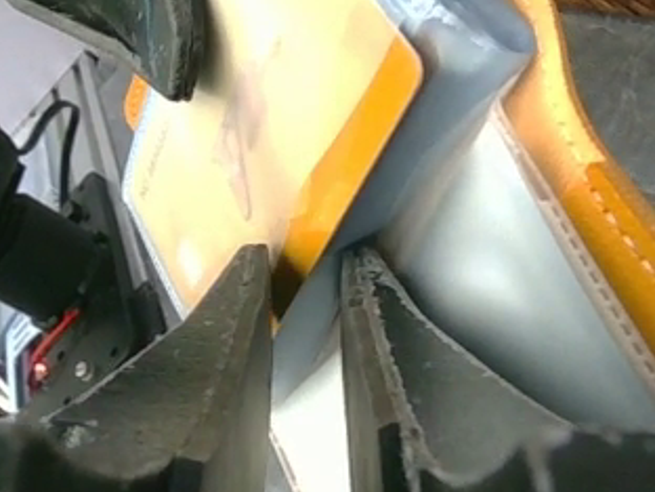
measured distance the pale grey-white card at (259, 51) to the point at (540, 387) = 6.9 cm
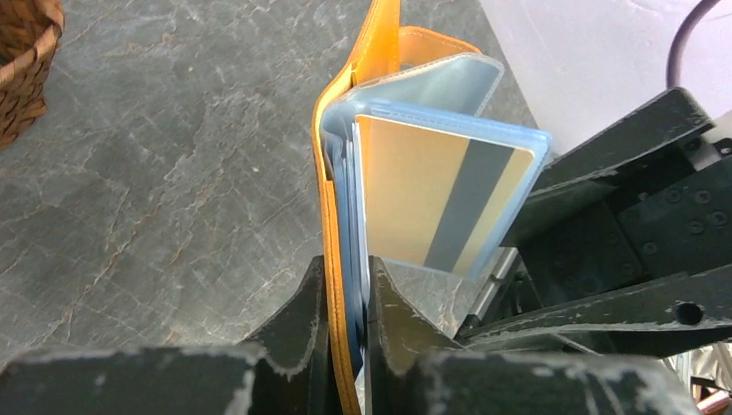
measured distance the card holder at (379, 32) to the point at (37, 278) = 18.9 cm
